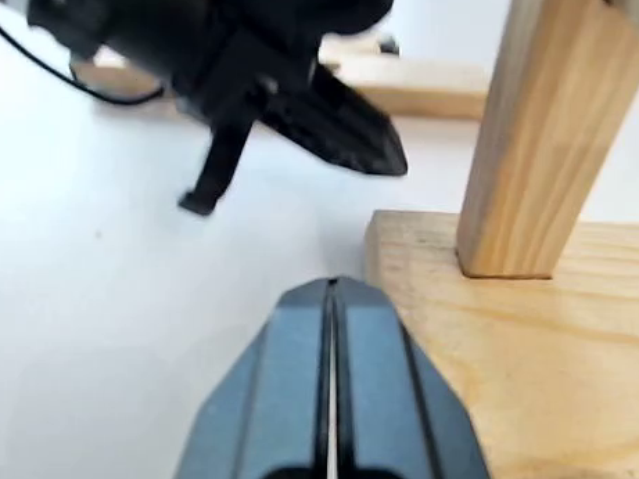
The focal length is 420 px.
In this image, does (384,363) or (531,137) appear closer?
(384,363)

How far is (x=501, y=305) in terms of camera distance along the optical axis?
155 millimetres

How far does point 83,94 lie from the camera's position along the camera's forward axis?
0.795 feet

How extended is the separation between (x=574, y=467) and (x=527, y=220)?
8.0 centimetres

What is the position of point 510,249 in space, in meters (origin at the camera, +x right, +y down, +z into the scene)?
(0.071, 0.004, 0.157)

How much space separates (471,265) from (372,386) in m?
0.110

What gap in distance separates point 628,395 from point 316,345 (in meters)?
0.127

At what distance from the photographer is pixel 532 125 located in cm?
12.9

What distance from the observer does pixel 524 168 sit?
0.451 ft

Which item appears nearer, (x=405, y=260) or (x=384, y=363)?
(x=384, y=363)

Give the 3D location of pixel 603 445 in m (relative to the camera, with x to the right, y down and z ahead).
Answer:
(0.086, 0.063, 0.123)

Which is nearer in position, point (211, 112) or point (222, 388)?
point (222, 388)

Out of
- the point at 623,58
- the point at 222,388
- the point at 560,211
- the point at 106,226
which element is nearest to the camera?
the point at 222,388

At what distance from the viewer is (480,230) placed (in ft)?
0.504

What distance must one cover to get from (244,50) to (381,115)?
0.221 feet

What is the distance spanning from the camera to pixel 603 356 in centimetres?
14.4

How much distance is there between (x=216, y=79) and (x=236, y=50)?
1.2 cm

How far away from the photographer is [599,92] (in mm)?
123

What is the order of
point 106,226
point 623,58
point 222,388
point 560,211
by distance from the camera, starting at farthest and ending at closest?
point 106,226
point 560,211
point 623,58
point 222,388

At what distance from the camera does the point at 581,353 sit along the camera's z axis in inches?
5.67

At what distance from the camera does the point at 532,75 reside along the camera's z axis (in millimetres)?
121

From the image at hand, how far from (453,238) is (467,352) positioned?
0.172 feet

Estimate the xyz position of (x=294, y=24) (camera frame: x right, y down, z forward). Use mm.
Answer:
(-8, -68, 142)
